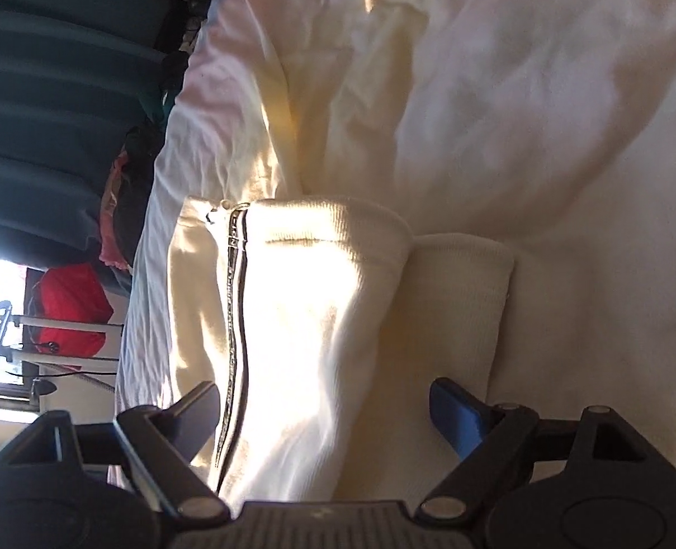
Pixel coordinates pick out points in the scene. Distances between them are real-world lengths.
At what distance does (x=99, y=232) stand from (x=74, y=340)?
0.421m

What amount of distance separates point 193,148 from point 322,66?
26.8 cm

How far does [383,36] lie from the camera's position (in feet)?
0.840

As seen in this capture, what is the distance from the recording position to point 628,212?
120 millimetres

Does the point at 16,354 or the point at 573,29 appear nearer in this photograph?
the point at 573,29

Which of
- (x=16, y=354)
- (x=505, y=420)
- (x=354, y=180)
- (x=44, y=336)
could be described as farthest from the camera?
(x=44, y=336)

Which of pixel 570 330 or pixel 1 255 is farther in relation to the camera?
pixel 1 255

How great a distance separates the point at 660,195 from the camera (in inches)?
4.29

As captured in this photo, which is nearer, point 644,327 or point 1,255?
point 644,327

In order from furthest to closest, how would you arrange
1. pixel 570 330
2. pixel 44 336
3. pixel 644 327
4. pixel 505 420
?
pixel 44 336, pixel 570 330, pixel 644 327, pixel 505 420

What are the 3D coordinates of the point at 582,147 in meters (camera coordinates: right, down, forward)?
(0.095, -0.050, 0.137)

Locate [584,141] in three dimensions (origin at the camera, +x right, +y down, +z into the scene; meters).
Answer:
(0.096, -0.053, 0.137)

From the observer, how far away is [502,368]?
139mm

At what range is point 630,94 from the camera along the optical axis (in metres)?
0.119

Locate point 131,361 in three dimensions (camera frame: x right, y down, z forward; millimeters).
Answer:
(-355, 147, 645)

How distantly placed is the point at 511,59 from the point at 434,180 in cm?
7.4

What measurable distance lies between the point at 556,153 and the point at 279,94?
0.837 feet

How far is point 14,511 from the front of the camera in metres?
0.043

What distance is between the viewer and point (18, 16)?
1.017 meters

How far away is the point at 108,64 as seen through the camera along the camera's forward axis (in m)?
1.306

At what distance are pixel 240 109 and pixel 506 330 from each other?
1.218 feet

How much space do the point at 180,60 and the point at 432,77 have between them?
120.3cm

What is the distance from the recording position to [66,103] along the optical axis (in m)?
1.273
